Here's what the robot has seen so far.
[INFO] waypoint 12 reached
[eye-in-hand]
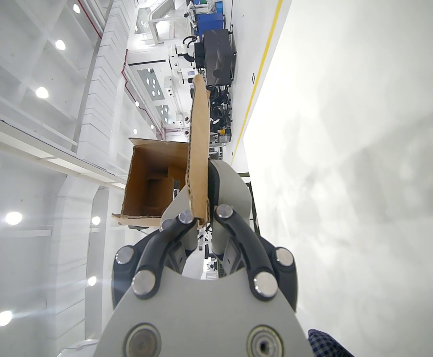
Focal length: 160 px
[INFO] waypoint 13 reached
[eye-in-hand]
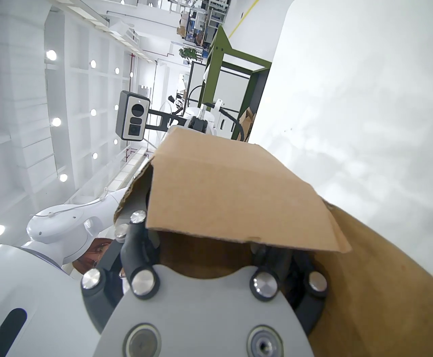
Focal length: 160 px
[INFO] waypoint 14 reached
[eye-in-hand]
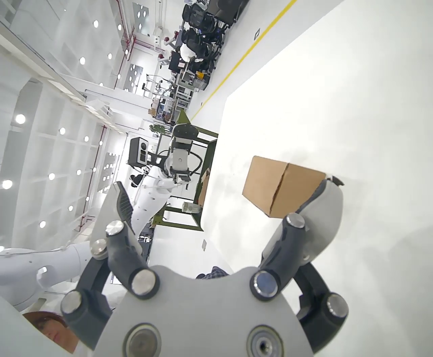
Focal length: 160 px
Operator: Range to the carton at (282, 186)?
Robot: About 22 cm from the camera.
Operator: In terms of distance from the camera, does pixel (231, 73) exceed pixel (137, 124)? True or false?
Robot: False
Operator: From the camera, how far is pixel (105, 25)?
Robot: 435 cm, roughly.
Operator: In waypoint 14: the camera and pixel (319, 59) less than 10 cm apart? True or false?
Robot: False
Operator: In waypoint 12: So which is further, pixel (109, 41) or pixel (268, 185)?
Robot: I think pixel (109, 41).
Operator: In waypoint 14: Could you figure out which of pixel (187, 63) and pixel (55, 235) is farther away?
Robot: Pixel (55, 235), by depth.
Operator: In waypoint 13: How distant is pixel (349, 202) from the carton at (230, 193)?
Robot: Roughly 25 cm.
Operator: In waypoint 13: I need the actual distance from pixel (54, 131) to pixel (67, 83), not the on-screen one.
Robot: About 114 cm, straight-line.
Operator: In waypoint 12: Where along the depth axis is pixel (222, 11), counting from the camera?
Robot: About 330 cm from the camera.
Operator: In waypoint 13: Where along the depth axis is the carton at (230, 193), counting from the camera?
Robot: 8 cm, roughly.
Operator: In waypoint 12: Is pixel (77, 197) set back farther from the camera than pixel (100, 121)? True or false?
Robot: False
